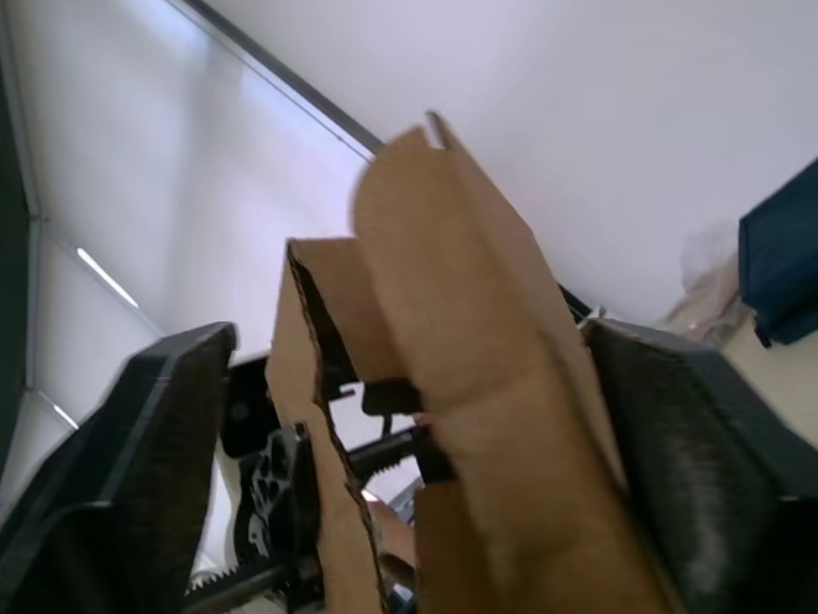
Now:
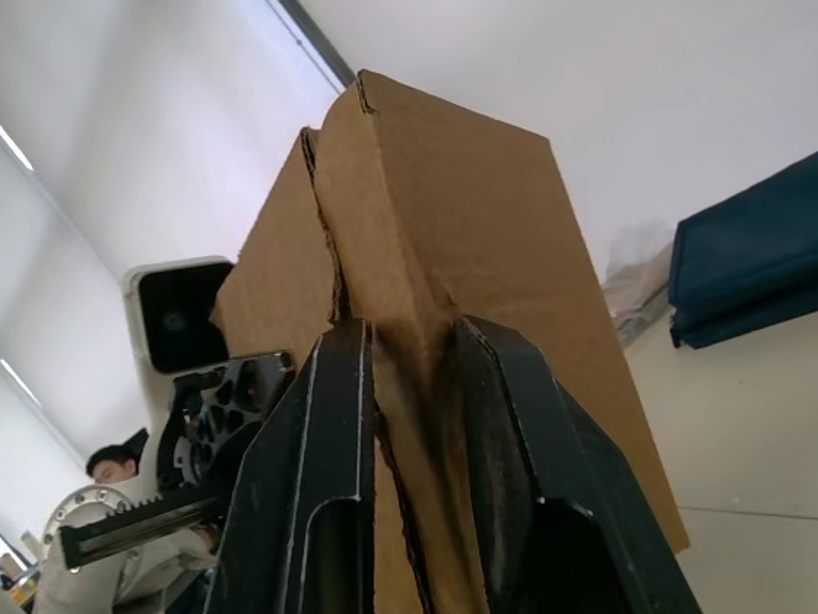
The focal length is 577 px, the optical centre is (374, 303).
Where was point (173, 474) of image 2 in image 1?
[248, 549]
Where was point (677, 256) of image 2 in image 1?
[743, 254]
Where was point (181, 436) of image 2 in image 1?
[253, 513]
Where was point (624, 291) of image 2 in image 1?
[703, 300]
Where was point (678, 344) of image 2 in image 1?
[768, 343]
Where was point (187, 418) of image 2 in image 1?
[253, 496]
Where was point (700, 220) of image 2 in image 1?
[761, 212]
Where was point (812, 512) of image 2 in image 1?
out of view
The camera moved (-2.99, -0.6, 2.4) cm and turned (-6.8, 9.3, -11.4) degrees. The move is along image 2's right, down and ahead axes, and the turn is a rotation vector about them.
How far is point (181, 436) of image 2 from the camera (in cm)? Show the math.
Same point in image 1: (253, 513)
Lens distortion: small
Without the rotation = (253, 513) rotated by (6.8, -9.3, 11.4) degrees = (123, 410)
Disparity in x = 123 - 181 = -58 px
Pixels from centre = 123 - 374 = -251 px
Depth = (focal length * move right - pixels from centre * move ahead) / disparity = (577 * (-2.99) - (-251) * 2.4) / (-58) = (-1725.23 - (-602.4)) / (-58) = -1122.83 / (-58) = 19.4 cm
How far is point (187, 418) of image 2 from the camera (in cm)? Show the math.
Same point in image 1: (253, 496)
Lens distortion: small
Without the rotation = (253, 496) rotated by (6.8, -9.3, 11.4) degrees = (126, 393)
Disparity in x = 126 - 187 = -61 px
Pixels from centre = 126 - 374 = -248 px
Depth = (focal length * move right - pixels from centre * move ahead) / disparity = (577 * (-2.99) - (-248) * 2.4) / (-61) = (-1725.23 - (-595.2)) / (-61) = -1130.03 / (-61) = 18.5 cm
